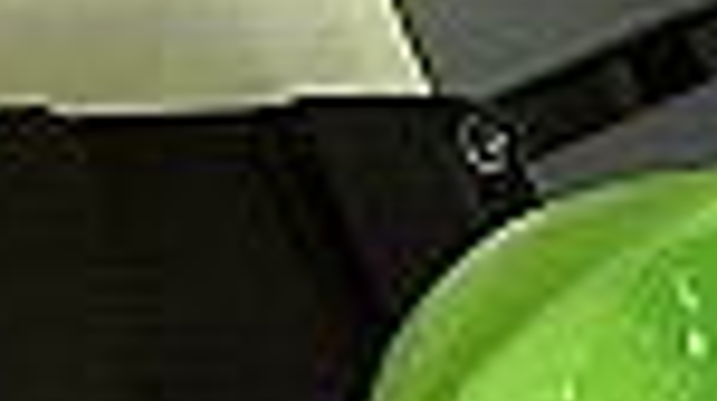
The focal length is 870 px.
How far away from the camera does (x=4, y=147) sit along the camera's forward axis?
0.499 metres

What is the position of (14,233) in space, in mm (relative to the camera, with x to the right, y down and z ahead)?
(-199, 20, 481)

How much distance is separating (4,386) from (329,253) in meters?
0.279

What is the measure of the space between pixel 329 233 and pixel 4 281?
262 millimetres

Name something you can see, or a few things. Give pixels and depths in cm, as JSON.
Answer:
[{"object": "green bowl", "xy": [702, 348], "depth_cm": 16.9}]

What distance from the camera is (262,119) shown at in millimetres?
700

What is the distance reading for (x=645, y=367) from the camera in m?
0.169

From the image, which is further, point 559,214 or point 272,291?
point 272,291

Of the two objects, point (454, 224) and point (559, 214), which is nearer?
point (559, 214)

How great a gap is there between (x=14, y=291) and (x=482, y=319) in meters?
0.373

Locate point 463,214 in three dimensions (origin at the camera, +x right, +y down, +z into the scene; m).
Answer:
(0.082, 0.011, 0.733)

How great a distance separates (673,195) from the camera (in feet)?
0.477

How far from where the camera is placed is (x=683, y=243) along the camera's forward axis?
153mm

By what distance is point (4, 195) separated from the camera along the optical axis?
0.487m

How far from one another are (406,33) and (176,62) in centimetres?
38.6

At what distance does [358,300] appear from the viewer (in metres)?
0.646

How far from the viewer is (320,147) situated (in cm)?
67.0
